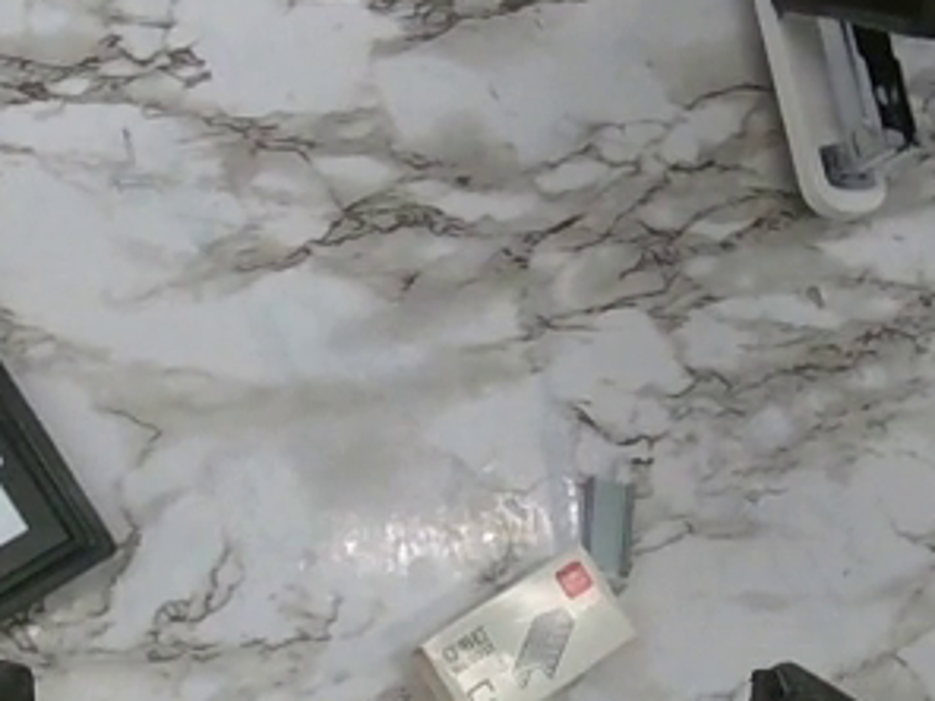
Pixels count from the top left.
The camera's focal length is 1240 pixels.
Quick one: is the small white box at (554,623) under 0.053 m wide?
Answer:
yes
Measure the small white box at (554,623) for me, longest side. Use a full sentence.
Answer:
The estimated length of the small white box at (554,623) is 0.054 m.
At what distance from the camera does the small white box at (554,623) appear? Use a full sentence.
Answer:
The small white box at (554,623) has a depth from the camera of 0.331 m.
